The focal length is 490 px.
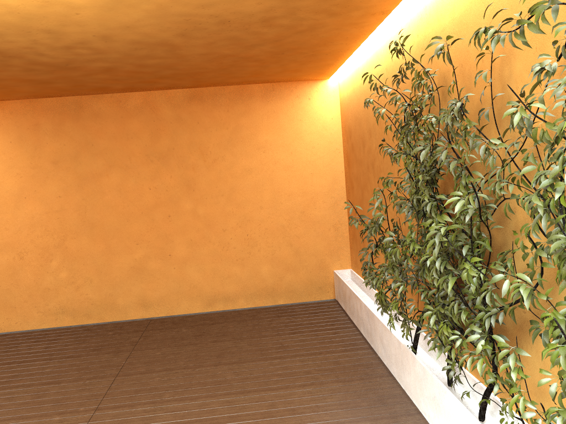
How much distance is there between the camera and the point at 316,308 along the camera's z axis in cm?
637

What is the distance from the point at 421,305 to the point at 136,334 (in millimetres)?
3514

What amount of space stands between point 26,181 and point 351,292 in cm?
437

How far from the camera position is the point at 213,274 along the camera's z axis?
6.65 m

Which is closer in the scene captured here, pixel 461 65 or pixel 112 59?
pixel 461 65

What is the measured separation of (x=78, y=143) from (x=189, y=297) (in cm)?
249

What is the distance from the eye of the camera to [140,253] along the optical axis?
654 centimetres

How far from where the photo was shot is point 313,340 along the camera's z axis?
5.20m

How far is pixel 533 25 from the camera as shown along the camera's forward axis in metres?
1.71

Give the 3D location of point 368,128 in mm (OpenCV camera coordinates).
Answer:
(919, -901, 5275)

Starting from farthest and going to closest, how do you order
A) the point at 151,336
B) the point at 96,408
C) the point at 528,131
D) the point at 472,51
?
the point at 151,336 > the point at 96,408 > the point at 472,51 > the point at 528,131

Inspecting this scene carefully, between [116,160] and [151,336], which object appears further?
[116,160]

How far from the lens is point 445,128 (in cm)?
251

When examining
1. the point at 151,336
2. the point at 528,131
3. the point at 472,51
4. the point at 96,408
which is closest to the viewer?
the point at 528,131

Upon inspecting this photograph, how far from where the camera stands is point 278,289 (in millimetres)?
6740

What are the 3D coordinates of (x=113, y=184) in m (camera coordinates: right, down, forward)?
(-2.23, -0.37, 6.44)

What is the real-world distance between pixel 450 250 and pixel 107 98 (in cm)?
523

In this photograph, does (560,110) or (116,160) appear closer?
(560,110)

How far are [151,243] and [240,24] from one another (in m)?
3.59

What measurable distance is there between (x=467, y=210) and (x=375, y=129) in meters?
2.86

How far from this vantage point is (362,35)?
4.46m

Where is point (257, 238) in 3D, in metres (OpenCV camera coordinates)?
(-0.34, 0.36, 6.66)

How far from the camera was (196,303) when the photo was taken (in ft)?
21.8
